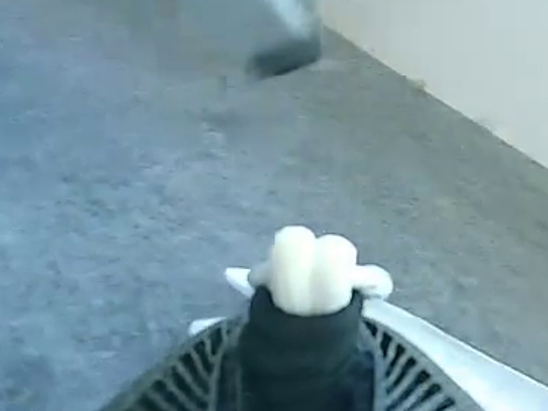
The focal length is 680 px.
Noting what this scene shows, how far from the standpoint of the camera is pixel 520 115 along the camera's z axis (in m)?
0.488

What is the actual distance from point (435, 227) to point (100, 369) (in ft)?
0.701

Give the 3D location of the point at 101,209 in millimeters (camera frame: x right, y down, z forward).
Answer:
(-86, 2, 355)

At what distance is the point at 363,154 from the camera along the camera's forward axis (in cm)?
44.8

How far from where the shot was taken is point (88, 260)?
0.328m

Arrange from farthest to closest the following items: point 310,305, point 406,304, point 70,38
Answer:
point 70,38
point 406,304
point 310,305

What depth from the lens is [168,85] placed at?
1.484 ft

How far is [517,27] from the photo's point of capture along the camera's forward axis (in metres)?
0.466

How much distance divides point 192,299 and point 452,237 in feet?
0.552

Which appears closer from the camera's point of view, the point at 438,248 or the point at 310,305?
the point at 310,305

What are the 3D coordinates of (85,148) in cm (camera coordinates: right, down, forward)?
(-10.3, -3.1, 38.6)

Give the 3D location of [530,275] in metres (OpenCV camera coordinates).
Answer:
(0.153, 0.042, 0.394)

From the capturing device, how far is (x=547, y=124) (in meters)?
0.477

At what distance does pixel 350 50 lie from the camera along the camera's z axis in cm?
55.8

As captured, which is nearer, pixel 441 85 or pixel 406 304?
pixel 406 304

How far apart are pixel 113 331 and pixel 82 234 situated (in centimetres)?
5.9

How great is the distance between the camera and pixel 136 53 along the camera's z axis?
472mm

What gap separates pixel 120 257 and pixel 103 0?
10.11 inches

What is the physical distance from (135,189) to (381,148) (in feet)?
0.569

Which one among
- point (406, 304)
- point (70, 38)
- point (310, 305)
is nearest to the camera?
point (310, 305)

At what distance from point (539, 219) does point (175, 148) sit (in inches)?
9.50

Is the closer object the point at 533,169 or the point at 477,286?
the point at 477,286

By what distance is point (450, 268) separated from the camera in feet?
1.256
